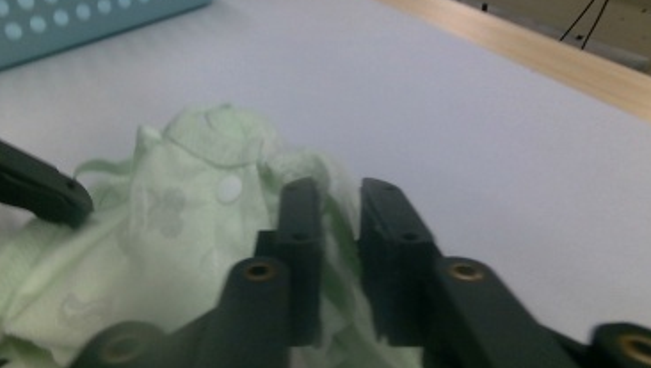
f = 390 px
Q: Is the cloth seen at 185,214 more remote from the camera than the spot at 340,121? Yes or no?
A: no
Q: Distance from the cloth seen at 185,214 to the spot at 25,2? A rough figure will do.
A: about 235 millimeters
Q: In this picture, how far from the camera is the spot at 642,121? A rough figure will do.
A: about 241 millimeters
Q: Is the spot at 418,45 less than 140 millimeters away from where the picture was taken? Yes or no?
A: no
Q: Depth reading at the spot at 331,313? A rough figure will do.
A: about 96 millimeters
